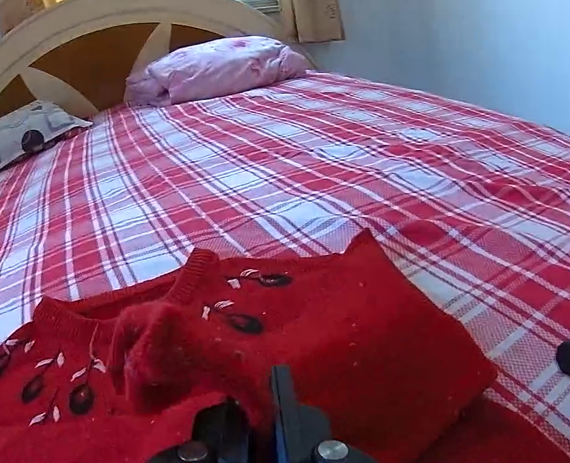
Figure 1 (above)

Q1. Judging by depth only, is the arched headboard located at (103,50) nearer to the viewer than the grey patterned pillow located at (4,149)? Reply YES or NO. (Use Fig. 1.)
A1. NO

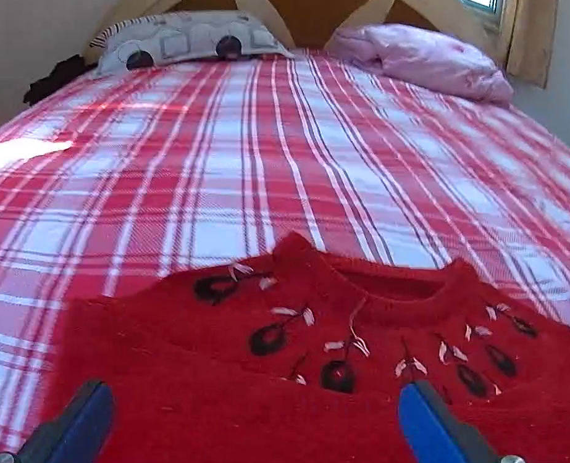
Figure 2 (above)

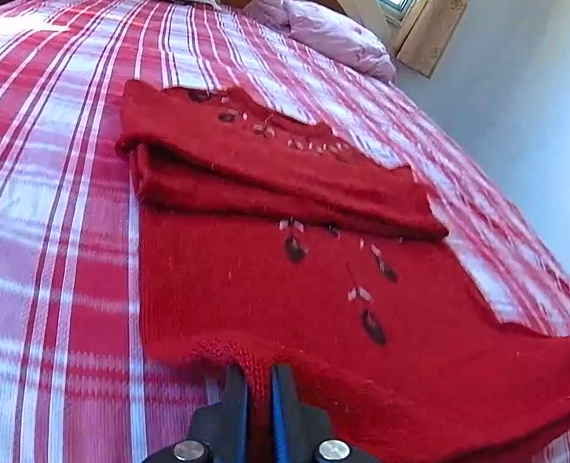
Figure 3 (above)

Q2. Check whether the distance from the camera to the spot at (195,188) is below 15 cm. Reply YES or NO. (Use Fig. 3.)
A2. NO

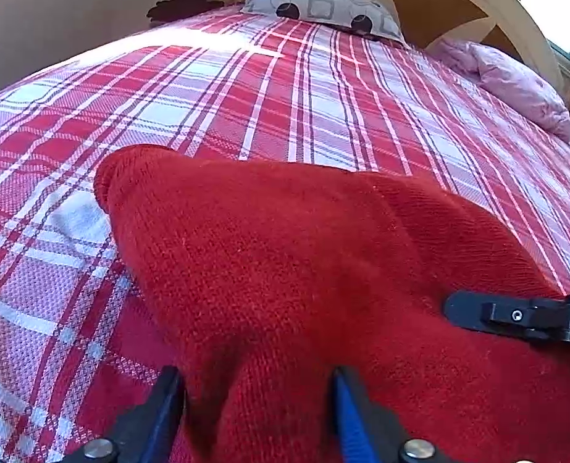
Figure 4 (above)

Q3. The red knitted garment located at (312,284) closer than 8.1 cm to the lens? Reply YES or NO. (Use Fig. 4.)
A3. NO

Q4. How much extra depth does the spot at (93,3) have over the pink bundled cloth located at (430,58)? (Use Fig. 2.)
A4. 25.0 cm

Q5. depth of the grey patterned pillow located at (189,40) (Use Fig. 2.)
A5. 102.6 cm

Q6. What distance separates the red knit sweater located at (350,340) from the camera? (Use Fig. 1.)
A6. 21.2 cm

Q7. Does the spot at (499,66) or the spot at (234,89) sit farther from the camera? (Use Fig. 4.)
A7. the spot at (499,66)

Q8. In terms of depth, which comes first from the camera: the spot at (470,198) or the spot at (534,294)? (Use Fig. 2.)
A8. the spot at (534,294)

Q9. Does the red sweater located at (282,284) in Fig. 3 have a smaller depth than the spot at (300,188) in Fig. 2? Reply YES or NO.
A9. YES

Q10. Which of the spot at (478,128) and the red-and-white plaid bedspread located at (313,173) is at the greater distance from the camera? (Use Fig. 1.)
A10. the spot at (478,128)

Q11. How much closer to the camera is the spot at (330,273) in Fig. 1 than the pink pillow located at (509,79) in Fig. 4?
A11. 86.7 cm

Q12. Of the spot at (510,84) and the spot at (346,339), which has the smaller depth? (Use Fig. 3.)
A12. the spot at (346,339)

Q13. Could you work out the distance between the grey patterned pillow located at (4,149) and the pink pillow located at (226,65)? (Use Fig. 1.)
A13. 77.4 cm

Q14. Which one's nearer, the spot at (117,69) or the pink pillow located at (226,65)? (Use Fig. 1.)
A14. the pink pillow located at (226,65)

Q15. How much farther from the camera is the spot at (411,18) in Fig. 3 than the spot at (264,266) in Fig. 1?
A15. 144.6 cm

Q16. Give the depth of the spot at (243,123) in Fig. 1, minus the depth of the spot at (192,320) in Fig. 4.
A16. 69.5 cm

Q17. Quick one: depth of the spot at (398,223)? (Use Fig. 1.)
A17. 36.8 cm

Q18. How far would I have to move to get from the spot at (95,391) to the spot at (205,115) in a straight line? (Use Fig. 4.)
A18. 28.1 cm

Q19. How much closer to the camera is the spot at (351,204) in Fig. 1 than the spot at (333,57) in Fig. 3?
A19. 97.6 cm

